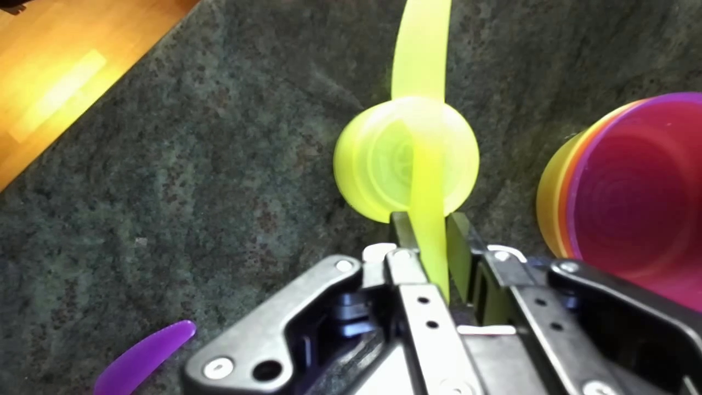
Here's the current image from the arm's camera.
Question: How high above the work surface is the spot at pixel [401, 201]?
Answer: Approximately 8.3 cm.

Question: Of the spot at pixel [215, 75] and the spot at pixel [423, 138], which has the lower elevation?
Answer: The spot at pixel [215, 75].

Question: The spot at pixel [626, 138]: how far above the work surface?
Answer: Approximately 1.6 cm.

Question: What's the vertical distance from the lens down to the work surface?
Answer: Approximately 25.8 cm.

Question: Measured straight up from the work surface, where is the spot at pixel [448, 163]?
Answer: Approximately 8.5 cm.

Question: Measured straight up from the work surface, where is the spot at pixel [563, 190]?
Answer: Approximately 5.2 cm.

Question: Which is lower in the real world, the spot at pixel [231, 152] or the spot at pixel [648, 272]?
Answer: The spot at pixel [231, 152].

